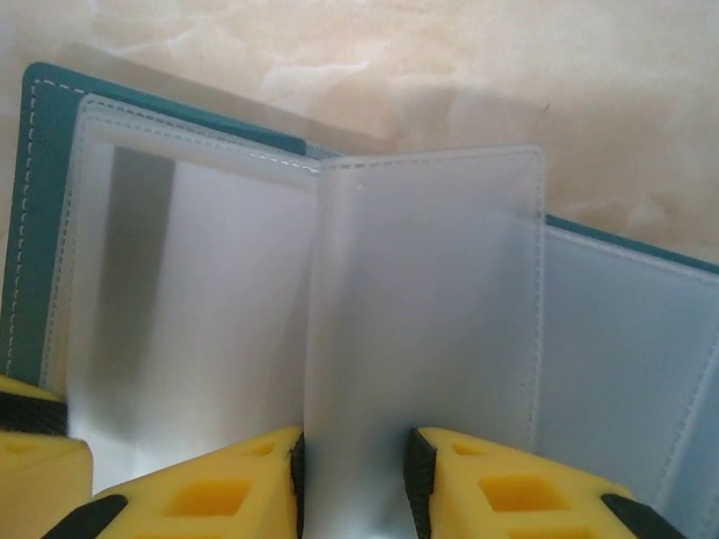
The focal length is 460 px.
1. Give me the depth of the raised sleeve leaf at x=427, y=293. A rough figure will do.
approximately 8 centimetres
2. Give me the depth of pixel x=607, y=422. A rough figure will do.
approximately 8 centimetres
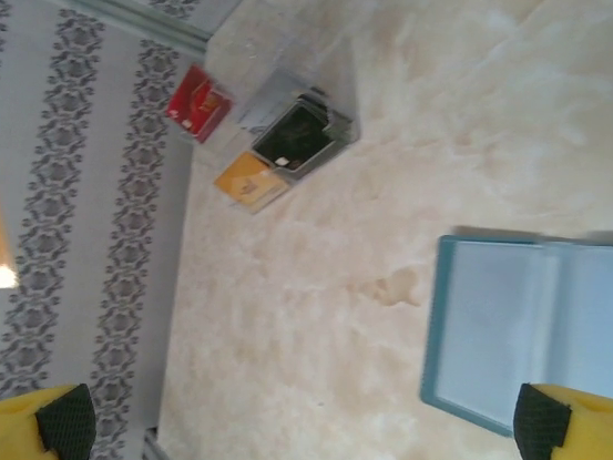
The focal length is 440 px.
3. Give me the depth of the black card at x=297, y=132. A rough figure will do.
approximately 39 centimetres
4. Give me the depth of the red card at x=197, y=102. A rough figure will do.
approximately 46 centimetres
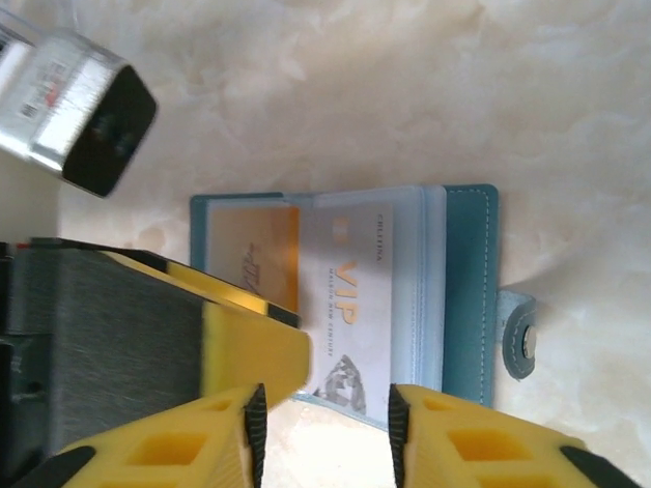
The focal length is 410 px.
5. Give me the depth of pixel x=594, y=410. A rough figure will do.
approximately 15 centimetres
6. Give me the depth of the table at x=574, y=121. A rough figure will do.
approximately 15 centimetres
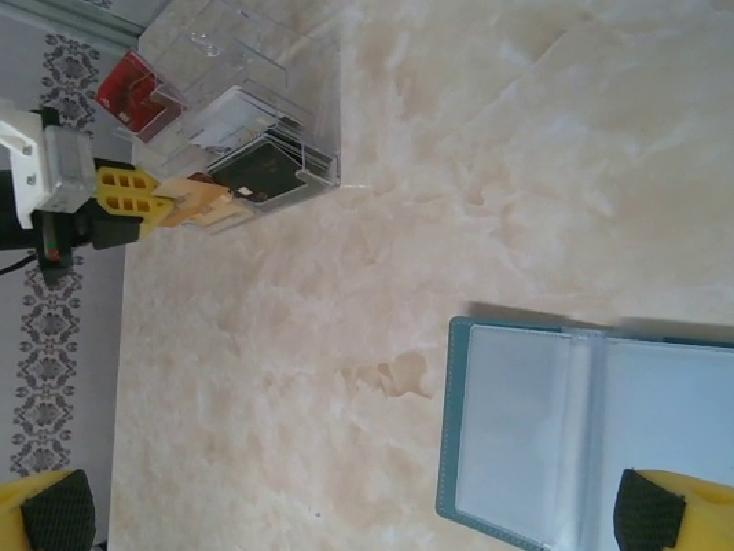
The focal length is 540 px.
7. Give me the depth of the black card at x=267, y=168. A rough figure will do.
approximately 38 centimetres
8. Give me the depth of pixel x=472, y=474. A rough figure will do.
approximately 27 centimetres
